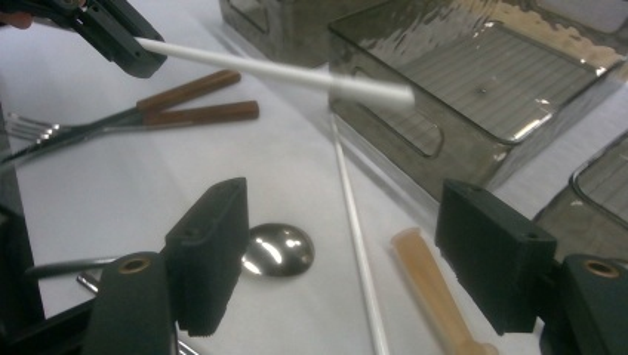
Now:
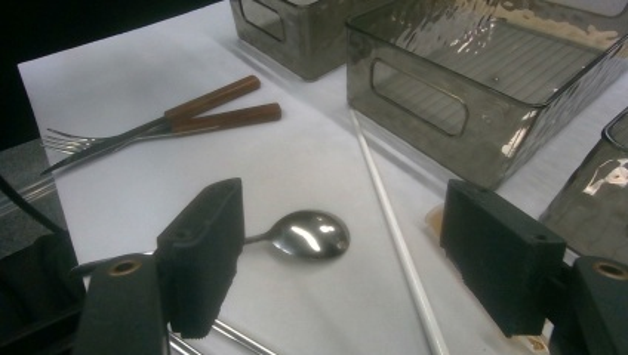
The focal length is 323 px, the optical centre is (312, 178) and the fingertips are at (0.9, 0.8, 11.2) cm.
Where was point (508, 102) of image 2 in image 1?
[482, 134]
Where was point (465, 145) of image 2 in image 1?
[440, 166]
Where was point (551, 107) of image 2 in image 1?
[525, 142]
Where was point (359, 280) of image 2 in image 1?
[318, 299]
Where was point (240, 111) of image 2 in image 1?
[216, 107]
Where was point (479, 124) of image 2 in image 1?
[453, 149]
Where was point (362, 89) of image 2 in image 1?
[342, 94]
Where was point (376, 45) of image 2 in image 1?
[357, 53]
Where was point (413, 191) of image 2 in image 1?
[384, 208]
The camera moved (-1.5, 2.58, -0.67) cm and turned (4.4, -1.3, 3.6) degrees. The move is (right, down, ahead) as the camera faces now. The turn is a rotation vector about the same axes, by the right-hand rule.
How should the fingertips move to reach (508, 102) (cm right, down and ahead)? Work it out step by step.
In image 1: (482, 134)
Lens distortion: small
With the camera's turn undone = (482, 134) rotated by (-4.4, 1.3, -3.6) degrees = (488, 148)
Shift in y = 148 - 102 = 46 px
Pixels from centre = 148 - 178 = -30 px
Depth = (focal length · move down - pixels from centre · move ahead) / shift = (323 · 2.58 - (-30) · (-0.67)) / 46 = (833.34 - 20.1) / 46 = 813.24 / 46 = 17.7 cm
Right of the camera ≈ 10.9 cm
Down from the camera ≈ -4.2 cm
From the fingertips = (right, down, depth) - fingertips = (10.9, -4.2, 17.7) - (0.9, 0.8, 11.2) = (10.0, -5.0, 6.5) cm
Would closing now pinch that exact spot? no
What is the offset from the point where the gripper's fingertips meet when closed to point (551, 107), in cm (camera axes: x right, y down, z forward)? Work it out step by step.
In image 1: (525, 142)
Lens distortion: small
With the camera's turn undone = (525, 142) rotated by (-4.4, 1.3, -3.6) degrees = (532, 153)
Shift in y = 153 - 107 = 46 px
Pixels from centre = 153 - 178 = -25 px
Depth = (focal length · move down - pixels from centre · move ahead) / shift = (323 · 2.58 - (-25) · (-0.67)) / 46 = (833.34 - 16.75) / 46 = 816.59 / 46 = 17.8 cm
Right of the camera ≈ 13.4 cm
Down from the camera ≈ -4.0 cm
From the fingertips = (right, down, depth) - fingertips = (13.4, -4.0, 17.8) - (0.9, 0.8, 11.2) = (12.5, -4.8, 6.6) cm
Would closing now pinch that exact spot? no
